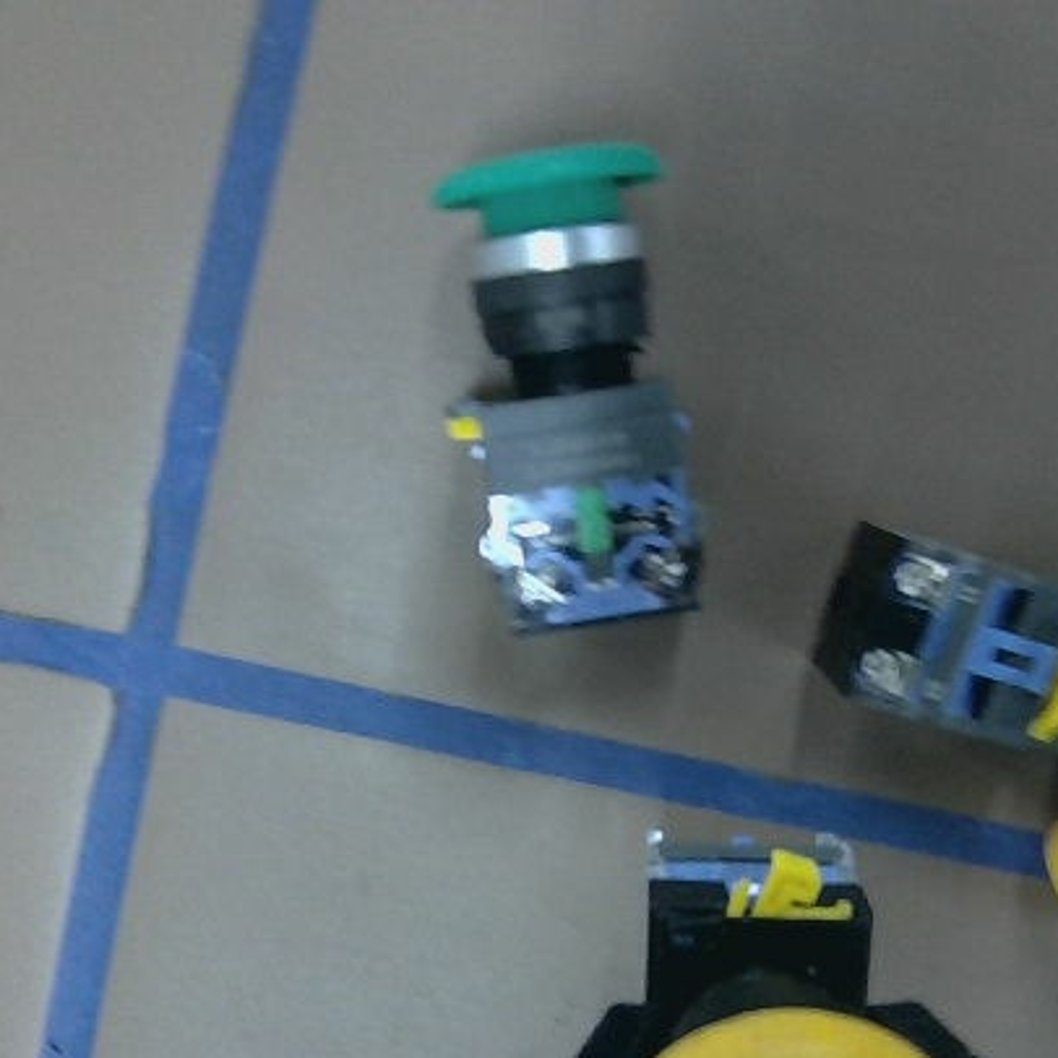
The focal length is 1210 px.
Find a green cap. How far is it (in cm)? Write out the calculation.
Location: (540, 188)
Opposite edges: (436, 203), (661, 174)
Apparent size = √((661 − 436)² + (203 − 174)²) = 227 px
Actual size ≈ 3.6 cm
Distance from the camera = focal length × actual size ÷ apparent size = 1210 × 3.6 ÷ 227 = 19.2 cm
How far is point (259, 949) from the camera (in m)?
0.24
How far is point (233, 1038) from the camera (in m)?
0.24
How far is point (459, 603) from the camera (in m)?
0.23
